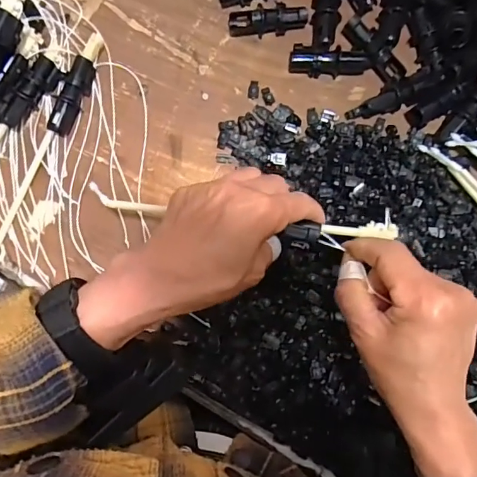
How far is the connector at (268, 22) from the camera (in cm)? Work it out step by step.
Edge pixels: (228, 29), (308, 13)
Actual size: about 7.2 cm
Apparent size = sqrt((308 - 228)^2 + (29 - 13)^2) = 82 px
Focal length: about 480 px
Distance = focal length * actual size / apparent size = 480 * 7.2 / 82 = 42.1 cm
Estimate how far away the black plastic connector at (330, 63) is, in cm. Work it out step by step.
Edge pixels: (288, 60), (373, 64)
Actual size: about 7.3 cm
Apparent size = sqrt((373 - 288)^2 + (64 - 60)^2) = 85 px
Distance = focal length * actual size / apparent size = 480 * 7.3 / 85 = 41.2 cm
